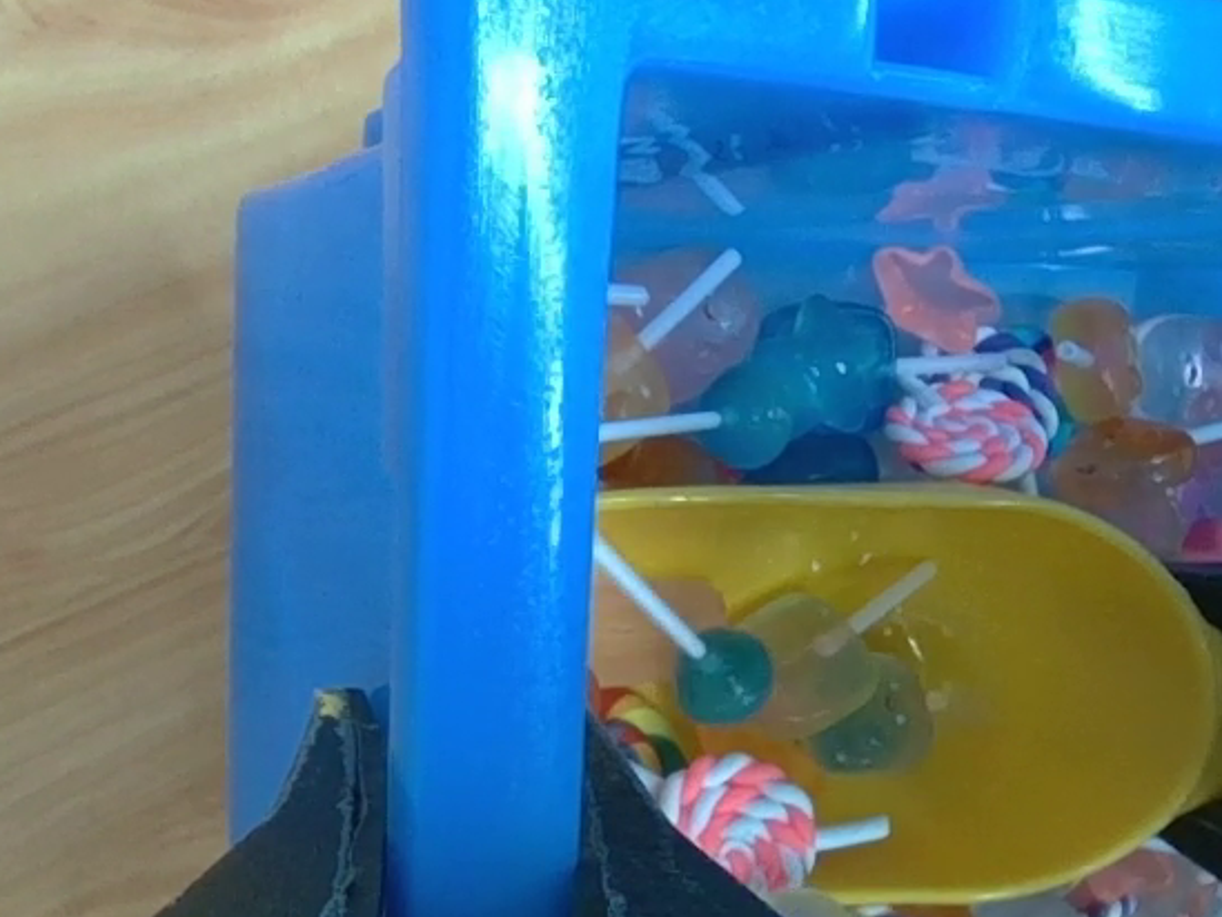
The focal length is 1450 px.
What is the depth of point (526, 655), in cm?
10.2
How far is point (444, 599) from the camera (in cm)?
10.0
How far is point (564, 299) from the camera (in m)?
0.100
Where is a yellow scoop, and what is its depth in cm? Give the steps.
Location: (1122, 720)
Edges: (1042, 502), (1047, 887)
Span in pixels = √((1047 - 1042)² + (887 - 502)²) = 385 px
True span ≈ 5.5 cm
Depth = focal length × true span / span in pixels = 1450 × 5.5 / 385 = 20.7 cm
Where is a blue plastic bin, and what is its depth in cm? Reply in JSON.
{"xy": [924, 41], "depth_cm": 11.0}
